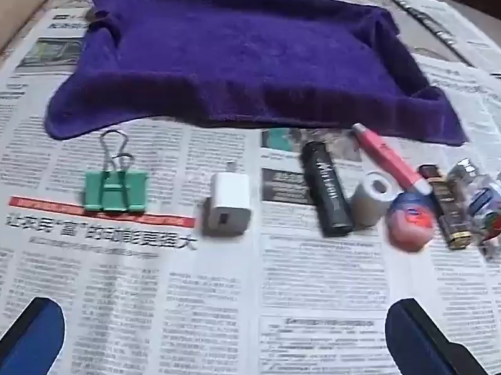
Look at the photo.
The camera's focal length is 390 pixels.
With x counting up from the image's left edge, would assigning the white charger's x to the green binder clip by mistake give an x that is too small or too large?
too large
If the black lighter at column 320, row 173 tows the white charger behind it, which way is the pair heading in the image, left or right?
right
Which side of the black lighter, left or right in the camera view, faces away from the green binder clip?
right
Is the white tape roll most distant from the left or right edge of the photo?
left
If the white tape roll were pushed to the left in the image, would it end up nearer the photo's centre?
yes
